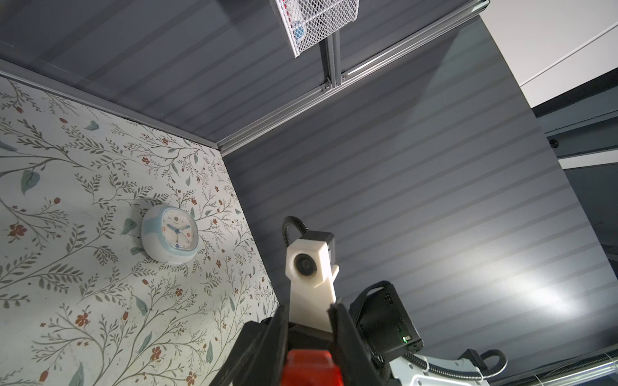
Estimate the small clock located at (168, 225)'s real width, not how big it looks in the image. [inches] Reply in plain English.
Something like 3.8 inches.
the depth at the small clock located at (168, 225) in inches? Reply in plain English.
About 15.2 inches from the camera.
